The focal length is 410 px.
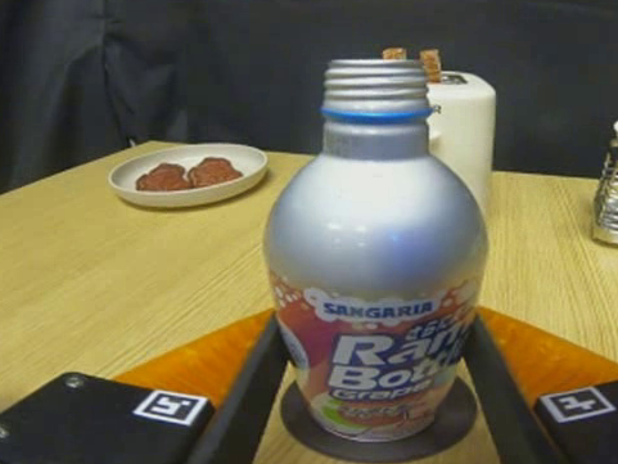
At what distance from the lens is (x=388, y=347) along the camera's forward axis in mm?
116

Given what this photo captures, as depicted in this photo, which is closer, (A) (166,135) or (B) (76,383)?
(B) (76,383)

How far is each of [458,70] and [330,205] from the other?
0.608m

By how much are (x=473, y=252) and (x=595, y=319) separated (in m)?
0.218

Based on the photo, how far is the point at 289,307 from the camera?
12.3cm

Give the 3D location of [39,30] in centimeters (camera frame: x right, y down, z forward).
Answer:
(-66.6, -48.9, 70.0)

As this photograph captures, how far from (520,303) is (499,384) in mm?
205

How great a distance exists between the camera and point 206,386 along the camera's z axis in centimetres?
10.6

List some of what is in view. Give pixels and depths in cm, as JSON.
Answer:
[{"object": "dark round coaster", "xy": [378, 444], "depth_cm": 17.2}, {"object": "wooden desk", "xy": [70, 273], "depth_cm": 34.7}, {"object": "colourful label", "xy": [382, 360], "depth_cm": 12.0}]

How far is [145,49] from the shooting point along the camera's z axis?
0.813 m

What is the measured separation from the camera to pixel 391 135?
100 mm

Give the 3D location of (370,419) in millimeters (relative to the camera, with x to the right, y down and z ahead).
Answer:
(21, 87, 147)

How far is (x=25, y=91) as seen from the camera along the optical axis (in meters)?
0.747

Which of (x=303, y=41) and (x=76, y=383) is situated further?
(x=303, y=41)

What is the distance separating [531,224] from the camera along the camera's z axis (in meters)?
0.390

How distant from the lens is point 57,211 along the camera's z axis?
1.598ft

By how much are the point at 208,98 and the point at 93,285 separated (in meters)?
0.630

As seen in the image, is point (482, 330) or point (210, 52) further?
point (210, 52)
